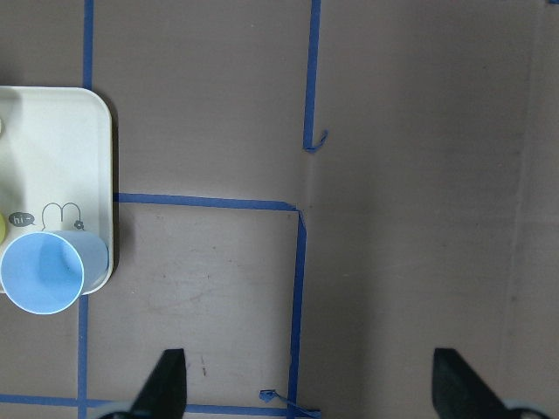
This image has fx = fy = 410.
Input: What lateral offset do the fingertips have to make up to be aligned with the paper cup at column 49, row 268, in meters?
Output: left by 0.259 meters
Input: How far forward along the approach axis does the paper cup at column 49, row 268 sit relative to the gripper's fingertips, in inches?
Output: about 10.3 inches
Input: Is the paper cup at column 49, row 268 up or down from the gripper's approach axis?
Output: down
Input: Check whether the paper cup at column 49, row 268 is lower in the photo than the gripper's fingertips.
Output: no
